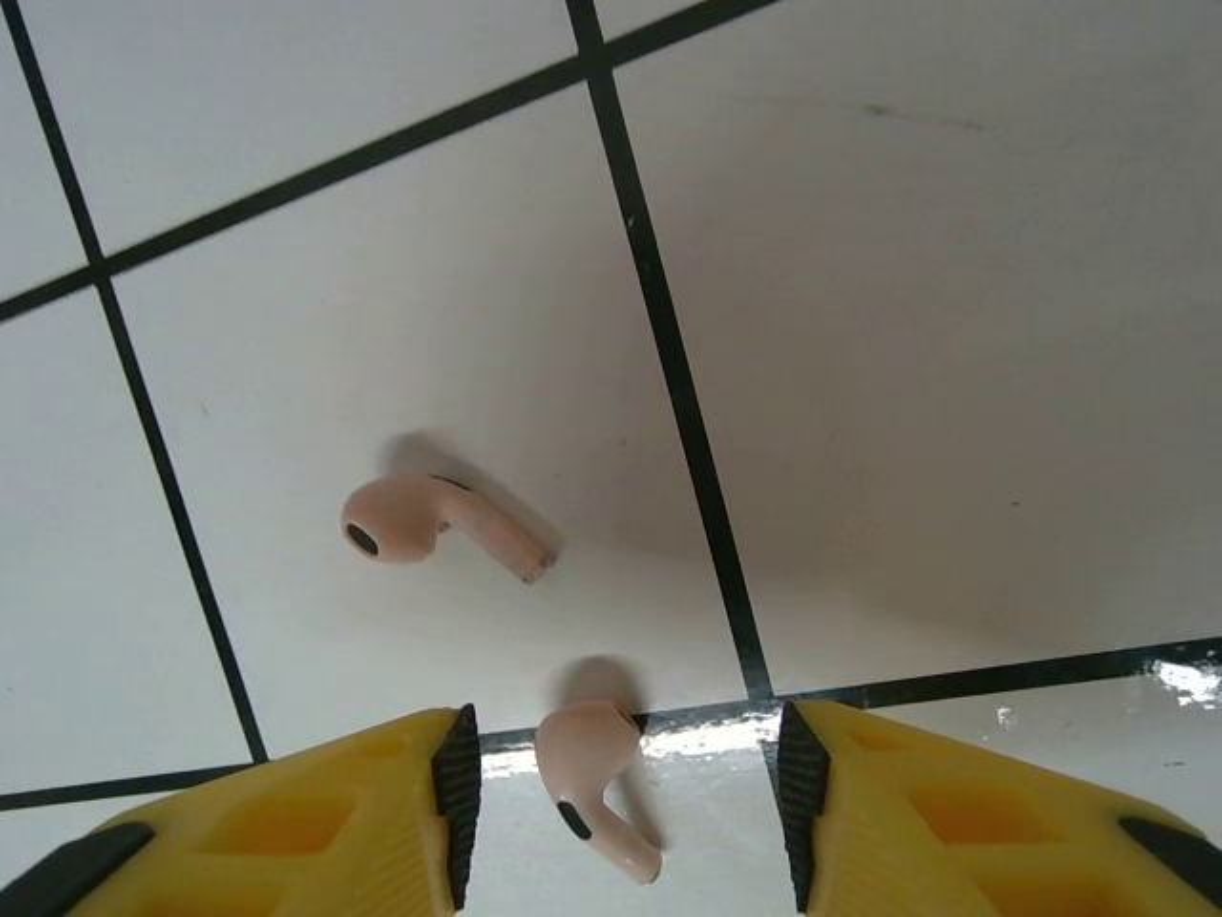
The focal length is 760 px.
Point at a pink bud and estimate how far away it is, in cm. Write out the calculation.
Location: (596, 780)
Edge pixels: (580, 704), (607, 858)
Span in the image = √((607 − 580)² + (858 − 704)²) = 156 px
Actual span ≈ 2.5 cm
Distance from the camera = focal length × actual span / span in the image = 760 × 2.5 / 156 = 12.2 cm
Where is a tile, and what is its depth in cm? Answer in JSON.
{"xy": [917, 383], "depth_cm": 10.3}
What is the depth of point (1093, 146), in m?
0.093
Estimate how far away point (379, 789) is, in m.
0.069
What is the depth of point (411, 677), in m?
0.134
